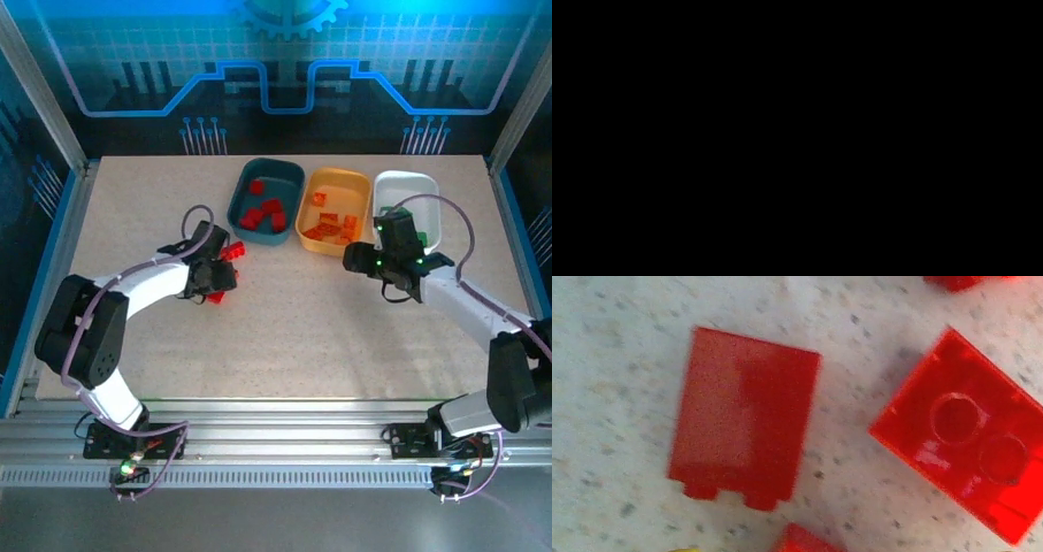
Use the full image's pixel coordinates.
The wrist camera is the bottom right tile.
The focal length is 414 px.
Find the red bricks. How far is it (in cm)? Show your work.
Position in the image: (979, 433)
Edges: (940, 488), (1020, 387)
Apparent size = √((1020 − 940)² + (488 − 387)²) = 129 px
Real size ≈ 3.1 cm
Depth = focal length × real size / apparent size = 414 × 3.1 / 129 = 9.9 cm
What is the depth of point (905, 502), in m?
0.122
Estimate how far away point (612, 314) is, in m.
0.110
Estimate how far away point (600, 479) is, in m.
0.113
